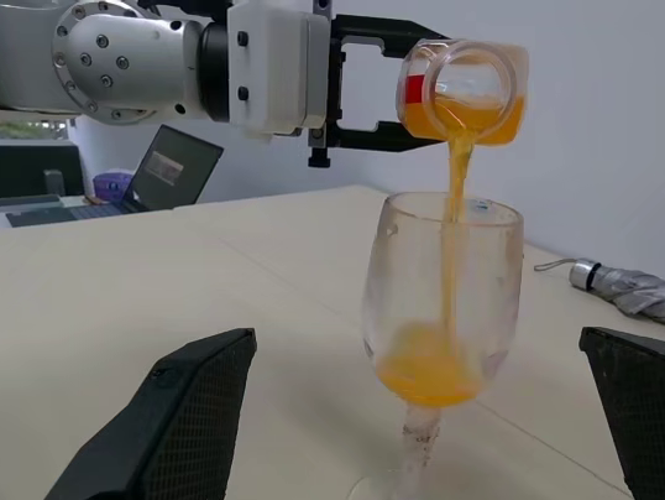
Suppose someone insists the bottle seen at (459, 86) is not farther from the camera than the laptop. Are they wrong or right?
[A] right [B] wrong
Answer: [A] right
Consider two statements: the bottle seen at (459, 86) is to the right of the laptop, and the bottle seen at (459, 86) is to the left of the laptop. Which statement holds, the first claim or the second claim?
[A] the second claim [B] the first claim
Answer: [B] the first claim
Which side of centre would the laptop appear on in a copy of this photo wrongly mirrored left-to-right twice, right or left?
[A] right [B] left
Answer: [B] left
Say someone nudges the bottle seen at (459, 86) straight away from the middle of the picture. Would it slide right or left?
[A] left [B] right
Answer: [B] right
